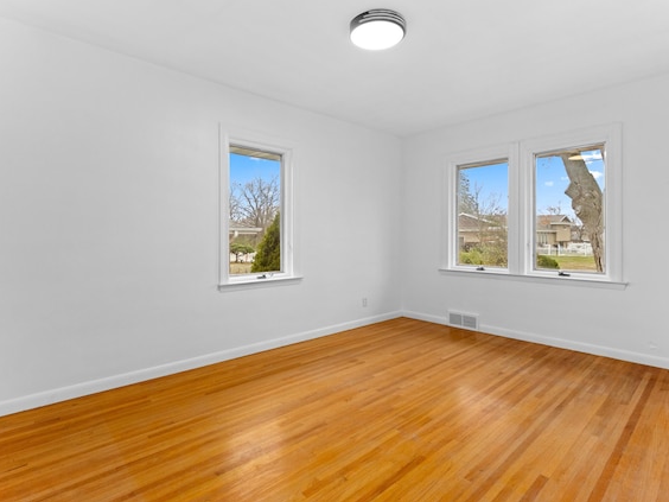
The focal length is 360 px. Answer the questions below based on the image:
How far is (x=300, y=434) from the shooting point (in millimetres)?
2348

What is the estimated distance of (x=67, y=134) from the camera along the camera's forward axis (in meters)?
2.89

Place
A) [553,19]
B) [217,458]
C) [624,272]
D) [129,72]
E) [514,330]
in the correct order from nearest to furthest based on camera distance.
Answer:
[217,458] → [553,19] → [129,72] → [624,272] → [514,330]

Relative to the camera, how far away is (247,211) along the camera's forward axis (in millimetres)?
4154

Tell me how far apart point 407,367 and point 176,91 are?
3.46 metres

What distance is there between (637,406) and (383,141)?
14.0 ft

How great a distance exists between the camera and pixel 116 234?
10.3 feet

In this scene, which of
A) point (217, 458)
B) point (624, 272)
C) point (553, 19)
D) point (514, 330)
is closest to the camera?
point (217, 458)

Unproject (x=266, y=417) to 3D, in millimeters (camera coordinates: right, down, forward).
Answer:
(-483, 1180, 2590)

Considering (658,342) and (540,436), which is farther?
(658,342)

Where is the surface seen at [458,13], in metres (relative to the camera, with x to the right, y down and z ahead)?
(0.88, -1.68, 2.56)

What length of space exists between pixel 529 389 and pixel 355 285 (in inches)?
102

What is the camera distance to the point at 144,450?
2190 millimetres

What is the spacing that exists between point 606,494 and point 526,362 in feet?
6.48

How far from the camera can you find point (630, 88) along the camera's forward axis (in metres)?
3.68

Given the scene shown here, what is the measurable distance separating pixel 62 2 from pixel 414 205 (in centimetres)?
456

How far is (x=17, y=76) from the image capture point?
2.70 metres

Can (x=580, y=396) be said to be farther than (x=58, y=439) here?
Yes

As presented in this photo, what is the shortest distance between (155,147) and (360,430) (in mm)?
2940

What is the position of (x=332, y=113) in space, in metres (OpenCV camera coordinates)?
(-0.02, -1.77, 4.66)

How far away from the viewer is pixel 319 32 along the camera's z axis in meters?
2.82

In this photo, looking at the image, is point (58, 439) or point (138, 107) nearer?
point (58, 439)

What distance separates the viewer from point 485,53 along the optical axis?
10.3 ft
